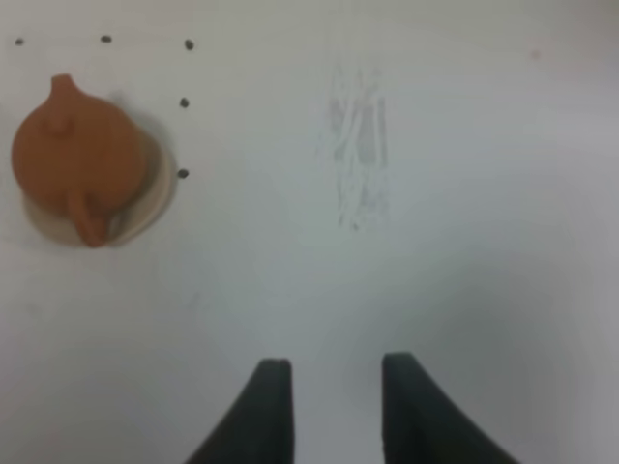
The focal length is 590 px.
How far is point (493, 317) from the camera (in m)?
0.399
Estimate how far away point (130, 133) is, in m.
0.402
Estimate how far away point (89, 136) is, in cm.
38.3
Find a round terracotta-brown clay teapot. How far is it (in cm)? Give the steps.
Location: (78, 157)
Endpoints: (46, 209), (114, 107)
Size in the image = √((114 - 46)² + (209 - 107)²) = 123 px
True size ≈ 8.2 cm
Distance = focal length · true size / size in the image = 590 · 8.2 / 123 = 39.3 cm
